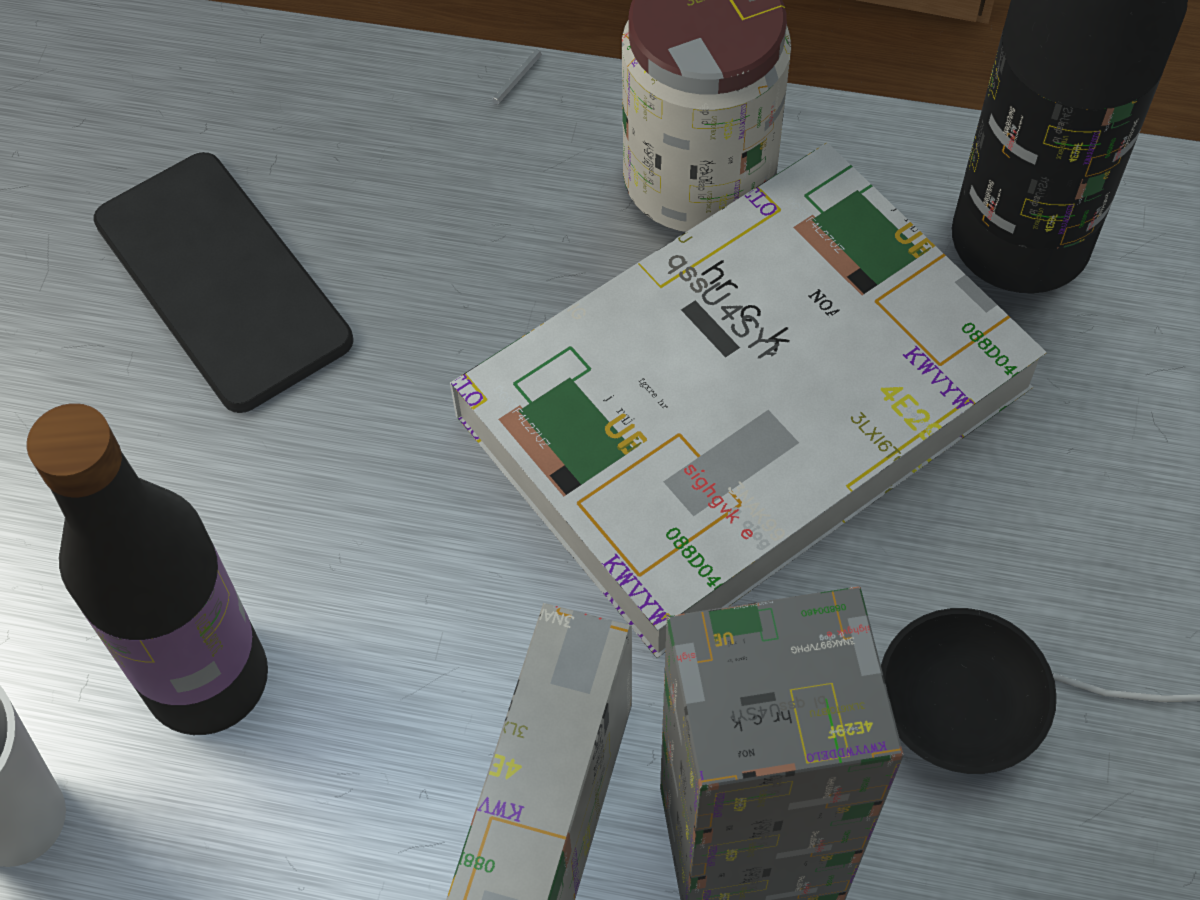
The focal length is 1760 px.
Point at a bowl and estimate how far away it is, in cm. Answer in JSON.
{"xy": [969, 690], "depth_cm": 82.4}
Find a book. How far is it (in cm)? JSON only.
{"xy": [744, 391], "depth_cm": 86.9}
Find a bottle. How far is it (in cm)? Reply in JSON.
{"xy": [148, 578], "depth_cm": 69.3}
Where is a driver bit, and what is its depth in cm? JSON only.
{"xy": [516, 76], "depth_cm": 100.7}
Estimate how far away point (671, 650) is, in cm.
63.5
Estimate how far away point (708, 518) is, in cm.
83.5
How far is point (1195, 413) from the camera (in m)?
0.90
